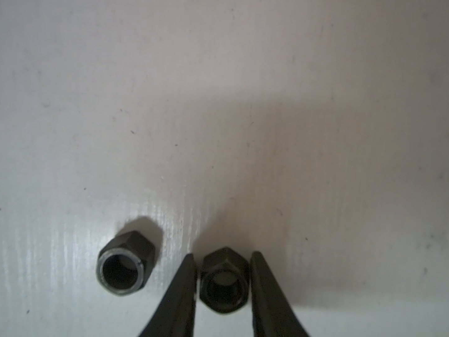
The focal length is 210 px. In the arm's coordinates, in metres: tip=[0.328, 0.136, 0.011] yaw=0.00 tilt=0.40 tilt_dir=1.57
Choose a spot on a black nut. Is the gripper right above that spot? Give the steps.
Black nut: at (225, 267)
Where the gripper would land: (222, 265)
Offset right in the picture ≈ 0.002 m
Offset up in the picture ≈ 0.004 m
Picture right, in the arm's axes = (cos(yaw), sin(yaw)) = (cos(0.00), sin(0.00)) = (1.000, 0.000)
Picture up, in the arm's axes = (-sin(yaw), cos(yaw)) = (0.000, 1.000)
Move = offset right × picture right + offset up × picture up = 0.002 × (1.000, 0.000) + 0.004 × (0.000, 1.000) = (0.002, 0.004) m
Goal = tip + move = (0.328, 0.136) + (0.002, 0.004) = (0.330, 0.140) m
Distance to move = √(0.002² + 0.004²) = 0.004 m
Lined up (within 0.02 m)? 0.004 < 0.02, so yes
